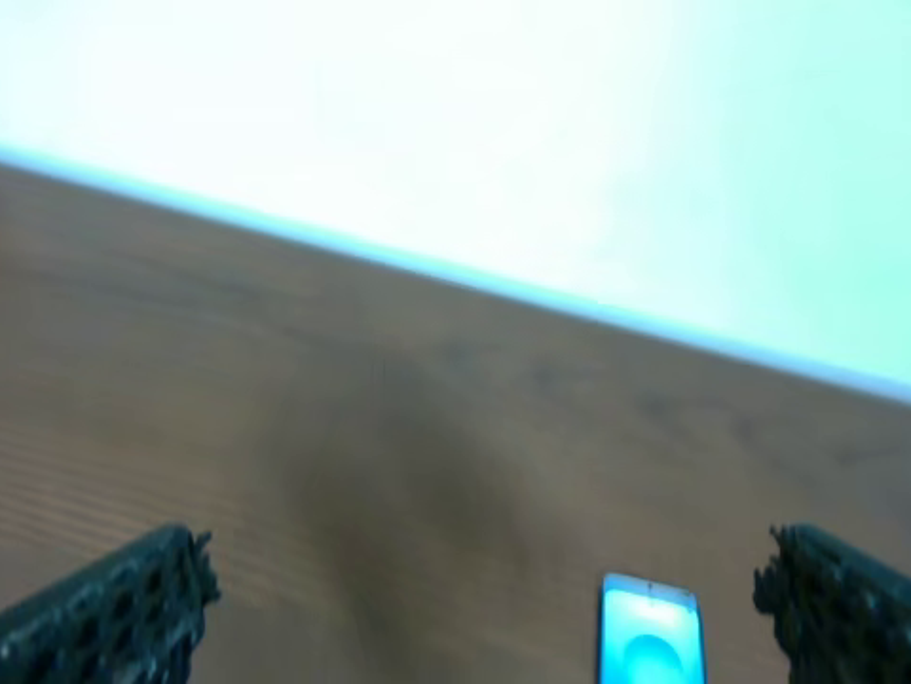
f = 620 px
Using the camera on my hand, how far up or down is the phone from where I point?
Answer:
Down by 291 mm.
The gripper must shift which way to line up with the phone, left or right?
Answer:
Right.
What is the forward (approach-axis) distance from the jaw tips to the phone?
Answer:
219 mm.
